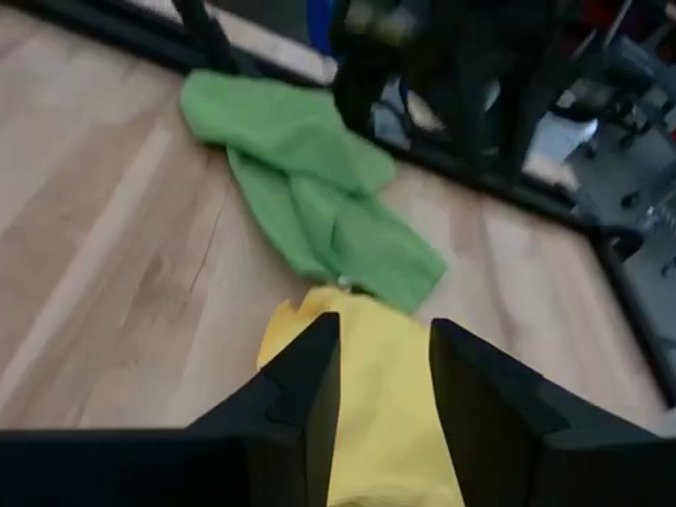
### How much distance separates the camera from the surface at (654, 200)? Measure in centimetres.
283.9 centimetres

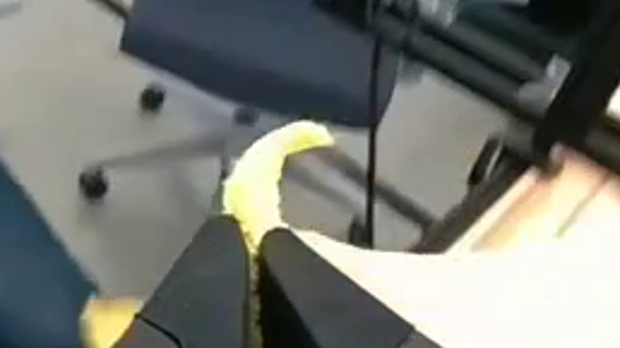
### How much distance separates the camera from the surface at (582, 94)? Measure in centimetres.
71.1 centimetres

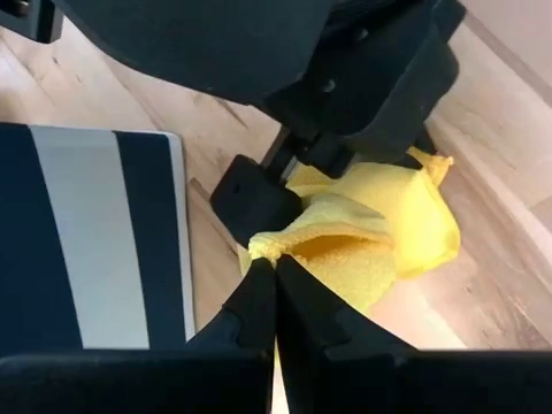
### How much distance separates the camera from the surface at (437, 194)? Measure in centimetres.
24.9 centimetres

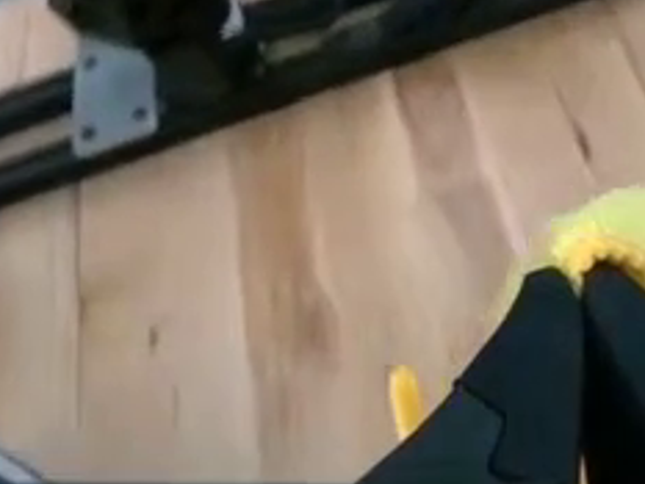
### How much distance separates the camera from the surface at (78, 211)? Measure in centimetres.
53.1 centimetres

